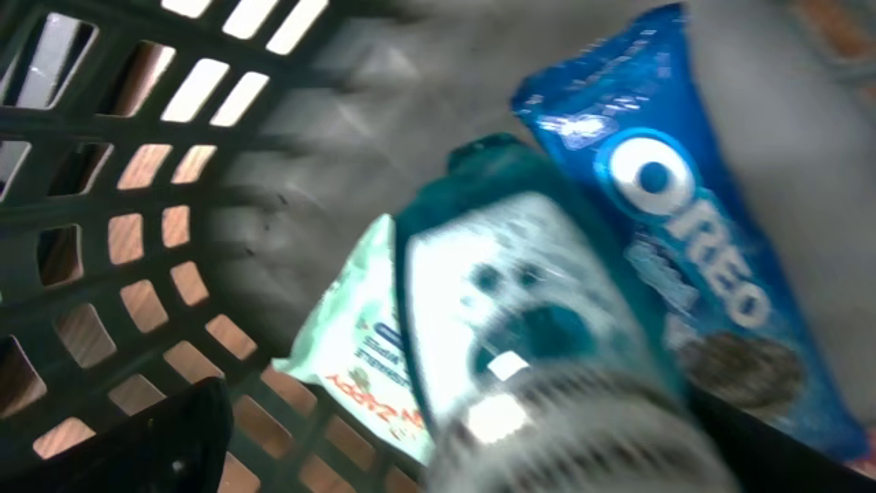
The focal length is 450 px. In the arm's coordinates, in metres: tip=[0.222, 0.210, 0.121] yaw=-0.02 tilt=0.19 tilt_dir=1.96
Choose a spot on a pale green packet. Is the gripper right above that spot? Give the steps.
Pale green packet: pixel (348, 355)
Going straight down, the gripper lands at: (457, 258)
Gap right in the image ≈ -0.042 m
Gap up in the image ≈ -0.034 m
Image right, in the arm's axes = (cos(yaw), sin(yaw)) = (cos(-0.02), sin(-0.02)) = (1.000, -0.020)
Image up, in the arm's axes = (-sin(yaw), cos(yaw)) = (0.020, 1.000)
Move = gap right * image right + gap up * image up = -0.042 * (1.000, -0.020) + (-0.034) * (0.020, 1.000) = (-0.043, -0.033) m
New position = tip + move = (0.222, 0.210) + (-0.043, -0.033) = (0.179, 0.177) m
Length of the move = sqrt((-0.043)^2 + (-0.033)^2) = 0.054 m
Lined up (within 0.02 m)? 0.054 >= 0.02, so no
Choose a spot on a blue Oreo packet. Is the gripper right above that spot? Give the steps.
Blue Oreo packet: pixel (609, 108)
Going straight down, the gripper lands at: (457, 258)
Gap right in the image ≈ 0.051 m
Gap up in the image ≈ 0.063 m
Image right, in the arm's axes = (cos(yaw), sin(yaw)) = (cos(-0.02), sin(-0.02)) = (1.000, -0.020)
Image up, in the arm's axes = (-sin(yaw), cos(yaw)) = (0.020, 1.000)
Move = gap right * image right + gap up * image up = 0.051 * (1.000, -0.020) + 0.063 * (0.020, 1.000) = (0.052, 0.062) m
New position = tip + move = (0.222, 0.210) + (0.052, 0.062) = (0.274, 0.272) m
Length of the move = sqrt(0.052^2 + 0.062^2) = 0.081 m
Lined up (within 0.02 m)? 0.081 >= 0.02, so no
